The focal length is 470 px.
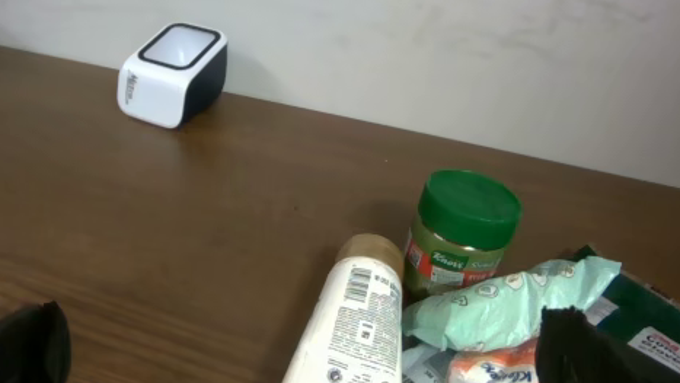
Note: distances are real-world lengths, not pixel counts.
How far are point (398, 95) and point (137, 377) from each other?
1.479ft

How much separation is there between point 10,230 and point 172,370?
18.0 centimetres

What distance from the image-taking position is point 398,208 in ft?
1.51

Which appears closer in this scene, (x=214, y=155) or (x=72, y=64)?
(x=214, y=155)

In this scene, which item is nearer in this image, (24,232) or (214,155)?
(24,232)

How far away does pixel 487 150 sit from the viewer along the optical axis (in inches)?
24.04

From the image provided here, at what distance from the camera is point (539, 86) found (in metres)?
0.58

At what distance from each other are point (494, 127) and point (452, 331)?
15.57 inches

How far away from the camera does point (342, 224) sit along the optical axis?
42.2 cm

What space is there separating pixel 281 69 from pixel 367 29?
12.1 centimetres

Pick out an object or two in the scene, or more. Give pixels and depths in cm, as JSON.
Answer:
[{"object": "scanner", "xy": [174, 74], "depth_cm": 49.0}, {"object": "printed barcode", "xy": [358, 284], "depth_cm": 29.4}]

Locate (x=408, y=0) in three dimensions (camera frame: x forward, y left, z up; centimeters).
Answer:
(54.5, -7.8, 22.1)

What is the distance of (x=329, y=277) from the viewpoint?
1.021ft

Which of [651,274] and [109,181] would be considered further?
[651,274]

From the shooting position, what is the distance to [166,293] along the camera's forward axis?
1.038ft

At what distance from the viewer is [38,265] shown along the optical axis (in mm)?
314

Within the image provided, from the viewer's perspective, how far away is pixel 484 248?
0.32 m

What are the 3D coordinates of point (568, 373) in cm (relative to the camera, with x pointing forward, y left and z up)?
(9.0, -4.0, -3.2)
